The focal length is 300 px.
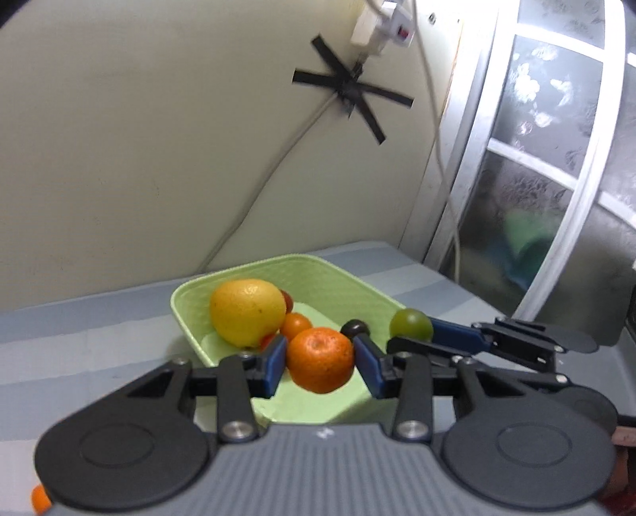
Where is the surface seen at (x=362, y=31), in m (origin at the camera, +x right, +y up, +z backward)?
(0.048, 0.302, -0.276)

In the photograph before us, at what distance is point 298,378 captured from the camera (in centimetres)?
13.5

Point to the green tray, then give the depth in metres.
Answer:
(350, 288), 0.304 metres

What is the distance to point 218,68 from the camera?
0.24m

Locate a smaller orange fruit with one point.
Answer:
(295, 326)

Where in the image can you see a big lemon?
[247, 312]

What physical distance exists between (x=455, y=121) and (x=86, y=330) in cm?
65.4

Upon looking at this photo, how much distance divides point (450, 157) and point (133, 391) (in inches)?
23.35

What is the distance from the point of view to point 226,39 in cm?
22.4

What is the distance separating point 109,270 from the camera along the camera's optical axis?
0.28 meters

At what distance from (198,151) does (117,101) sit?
11.0 centimetres

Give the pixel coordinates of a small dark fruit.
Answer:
(355, 328)

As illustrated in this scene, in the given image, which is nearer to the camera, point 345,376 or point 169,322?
point 345,376

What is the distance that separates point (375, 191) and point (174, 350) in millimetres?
402

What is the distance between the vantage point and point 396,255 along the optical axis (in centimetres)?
52.1

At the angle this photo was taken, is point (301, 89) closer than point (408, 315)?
No

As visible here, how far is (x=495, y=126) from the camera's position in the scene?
458 millimetres

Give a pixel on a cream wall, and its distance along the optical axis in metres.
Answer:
(159,159), 0.258 metres

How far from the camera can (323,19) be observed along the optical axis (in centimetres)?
26.5

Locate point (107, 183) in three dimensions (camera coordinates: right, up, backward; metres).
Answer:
(-0.222, 0.091, -0.232)

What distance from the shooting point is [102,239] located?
0.838 feet

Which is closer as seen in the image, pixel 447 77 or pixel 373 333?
pixel 373 333
